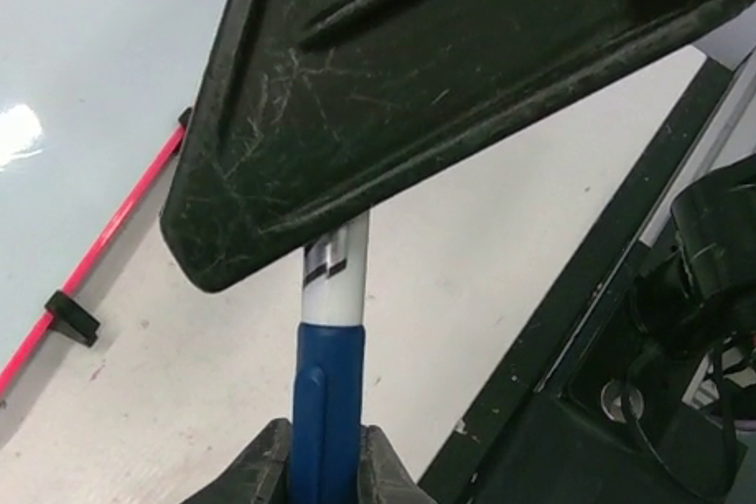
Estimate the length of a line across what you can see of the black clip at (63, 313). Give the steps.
Physical size ≈ 3.1 cm
Endpoints: (46, 305), (97, 330)
Size in pixels = √((97 − 46)² + (330 − 305)²) = 57 px
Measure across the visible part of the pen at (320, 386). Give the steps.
Physical size ≈ 1.1 cm
Endpoints: (294, 385), (361, 389)
Size in pixels = √((361 − 294)² + (389 − 385)²) = 67 px
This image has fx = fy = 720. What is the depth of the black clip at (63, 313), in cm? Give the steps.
Distance from the camera = focal length × physical size / size in pixels = 720 × 3.1 / 57 = 39.2 cm
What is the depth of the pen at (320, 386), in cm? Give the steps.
Distance from the camera = focal length × physical size / size in pixels = 720 × 1.1 / 67 = 11.8 cm
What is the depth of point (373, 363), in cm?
45.8
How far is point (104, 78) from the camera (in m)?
0.496
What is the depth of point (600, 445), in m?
0.457
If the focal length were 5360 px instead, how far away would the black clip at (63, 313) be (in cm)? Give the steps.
Distance from the camera = focal length × physical size / size in pixels = 5360 × 3.1 / 57 = 291.5 cm
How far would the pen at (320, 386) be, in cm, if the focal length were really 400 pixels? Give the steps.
Distance from the camera = focal length × physical size / size in pixels = 400 × 1.1 / 67 = 6.6 cm
